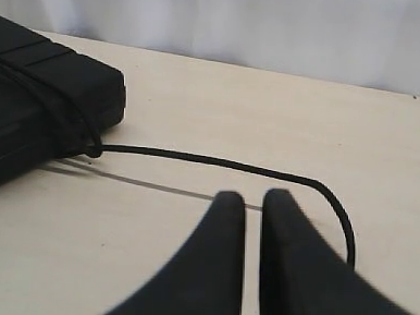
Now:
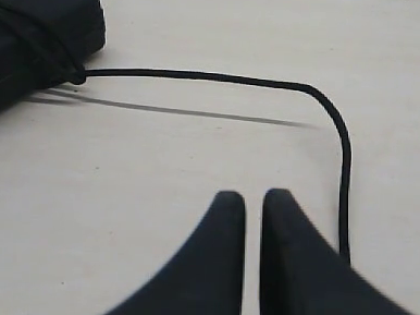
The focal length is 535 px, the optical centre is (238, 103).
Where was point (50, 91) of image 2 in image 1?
[66, 161]
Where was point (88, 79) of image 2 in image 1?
[104, 153]
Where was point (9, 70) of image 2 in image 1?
[30, 138]
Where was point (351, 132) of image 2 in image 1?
[356, 231]
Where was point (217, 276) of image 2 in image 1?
on the gripper
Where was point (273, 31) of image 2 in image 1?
[285, 120]
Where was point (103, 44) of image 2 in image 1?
[121, 119]
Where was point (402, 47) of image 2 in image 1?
[408, 149]
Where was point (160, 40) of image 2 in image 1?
[175, 120]
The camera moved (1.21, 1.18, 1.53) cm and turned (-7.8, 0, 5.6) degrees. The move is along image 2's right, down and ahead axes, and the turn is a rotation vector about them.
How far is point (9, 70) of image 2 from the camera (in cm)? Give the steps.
In image 1: (30, 138)
Lens distortion: small
Without the rotation = (30, 138) rotated by (7.8, 0, -5.6) degrees = (31, 85)
Shift in x = 31 - 9 = 22 px
Pixels from centre = 31 - 238 = -207 px
Depth = (focal length * move right - pixels from centre * move ahead) / shift = (535 * 1.21 - (-207) * 1.53) / 22 = (647.35 - (-316.71)) / 22 = 964.06 / 22 = 43.8 cm
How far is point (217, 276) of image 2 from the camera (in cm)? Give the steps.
In image 1: it moves with the camera, so can't triangulate
Depth ≈ 7.9 cm
